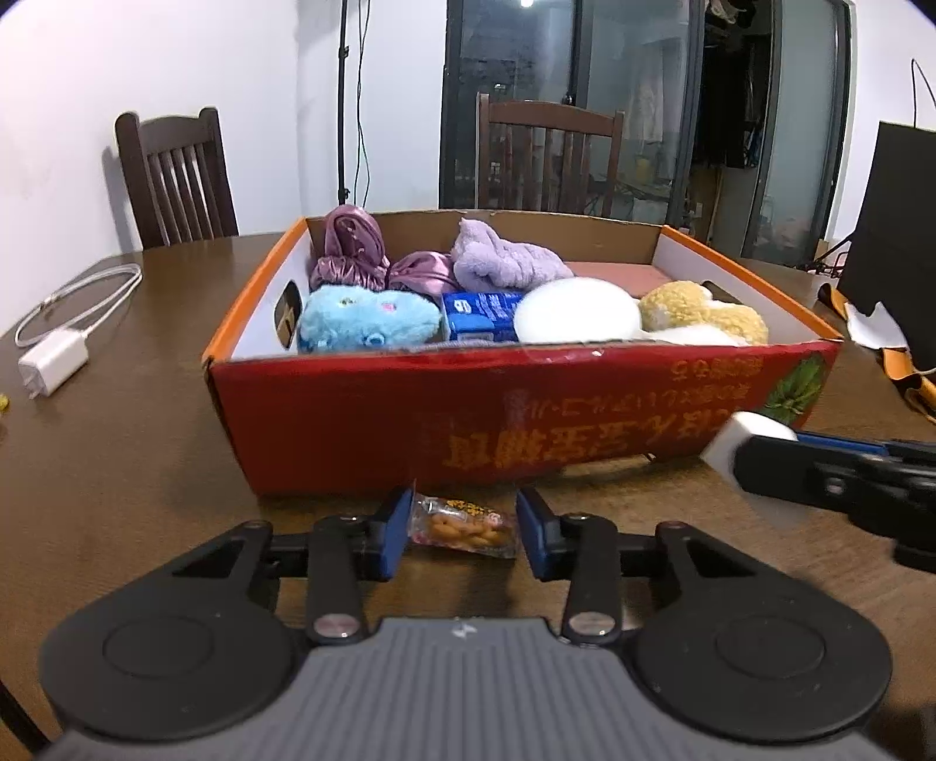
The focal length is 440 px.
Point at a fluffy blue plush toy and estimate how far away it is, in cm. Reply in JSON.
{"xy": [343, 318], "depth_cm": 23.9}
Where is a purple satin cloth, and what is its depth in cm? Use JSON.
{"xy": [355, 254], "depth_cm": 30.0}
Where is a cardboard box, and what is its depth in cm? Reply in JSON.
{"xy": [310, 424], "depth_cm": 15.3}
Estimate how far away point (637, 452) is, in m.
0.199
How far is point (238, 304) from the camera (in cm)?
17.1
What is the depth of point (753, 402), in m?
0.195
